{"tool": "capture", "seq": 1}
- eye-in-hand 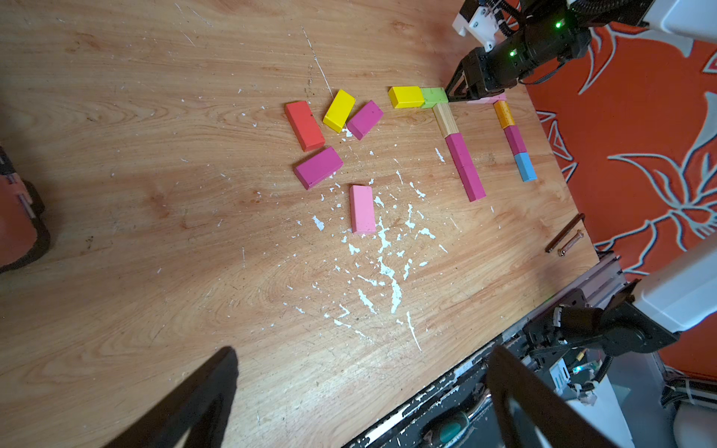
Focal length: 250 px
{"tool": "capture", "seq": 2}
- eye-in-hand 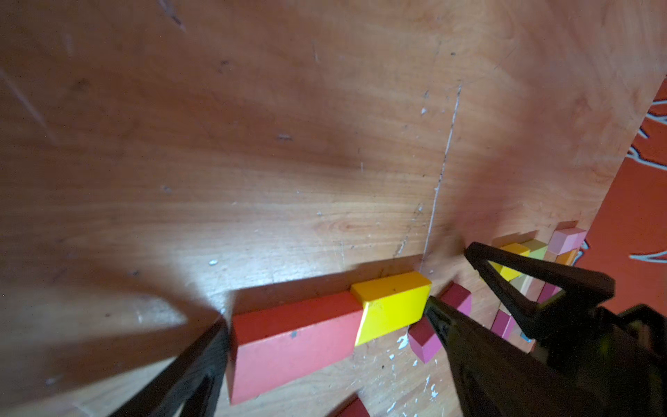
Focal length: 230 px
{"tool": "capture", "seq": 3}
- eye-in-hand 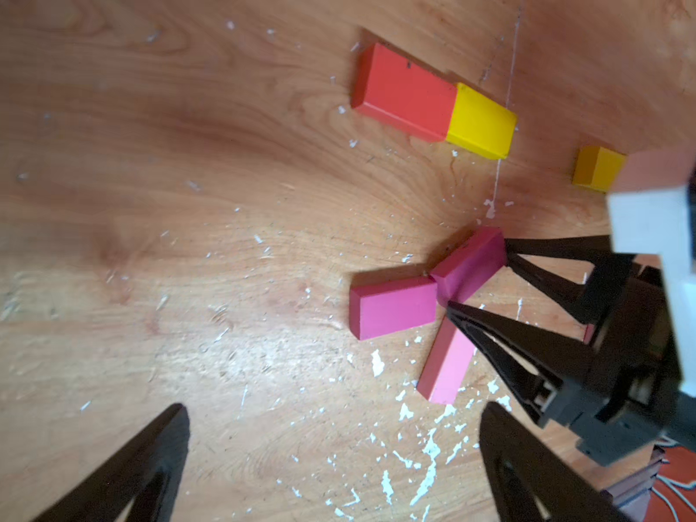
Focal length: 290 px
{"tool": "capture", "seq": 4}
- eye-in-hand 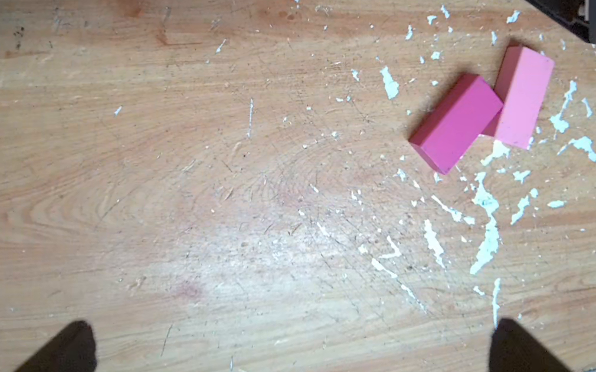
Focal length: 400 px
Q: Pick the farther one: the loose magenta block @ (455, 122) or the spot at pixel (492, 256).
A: the spot at pixel (492, 256)
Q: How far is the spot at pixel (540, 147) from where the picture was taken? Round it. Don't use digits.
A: twenty-nine centimetres
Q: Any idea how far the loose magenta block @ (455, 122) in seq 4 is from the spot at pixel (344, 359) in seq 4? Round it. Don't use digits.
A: seventeen centimetres
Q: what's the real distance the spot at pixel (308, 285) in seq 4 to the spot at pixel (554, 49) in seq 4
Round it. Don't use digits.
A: twenty-three centimetres
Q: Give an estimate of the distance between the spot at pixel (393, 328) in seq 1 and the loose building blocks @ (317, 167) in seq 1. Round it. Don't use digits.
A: twenty-two centimetres
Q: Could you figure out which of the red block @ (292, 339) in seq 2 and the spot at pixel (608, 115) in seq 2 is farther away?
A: the spot at pixel (608, 115) in seq 2
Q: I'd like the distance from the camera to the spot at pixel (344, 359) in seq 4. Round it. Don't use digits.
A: twenty-nine centimetres
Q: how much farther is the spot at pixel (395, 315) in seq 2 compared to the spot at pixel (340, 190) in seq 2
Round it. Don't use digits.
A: three centimetres
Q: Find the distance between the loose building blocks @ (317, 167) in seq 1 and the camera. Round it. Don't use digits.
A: thirty-two centimetres
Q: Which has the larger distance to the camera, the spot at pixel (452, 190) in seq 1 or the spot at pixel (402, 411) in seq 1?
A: the spot at pixel (452, 190) in seq 1
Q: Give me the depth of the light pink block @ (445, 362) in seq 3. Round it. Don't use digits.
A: twenty-two centimetres
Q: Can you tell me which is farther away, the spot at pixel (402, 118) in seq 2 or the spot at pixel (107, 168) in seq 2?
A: the spot at pixel (402, 118) in seq 2
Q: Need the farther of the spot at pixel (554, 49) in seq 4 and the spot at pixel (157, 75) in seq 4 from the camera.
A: the spot at pixel (554, 49) in seq 4
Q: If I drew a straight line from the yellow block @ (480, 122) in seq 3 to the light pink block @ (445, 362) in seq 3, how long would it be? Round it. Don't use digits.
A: sixteen centimetres
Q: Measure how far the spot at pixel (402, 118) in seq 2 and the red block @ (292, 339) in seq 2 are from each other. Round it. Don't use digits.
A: ten centimetres
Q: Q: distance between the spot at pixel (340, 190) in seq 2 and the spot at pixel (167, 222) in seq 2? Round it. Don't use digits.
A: six centimetres
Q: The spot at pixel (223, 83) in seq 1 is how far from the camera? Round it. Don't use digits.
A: thirty-one centimetres
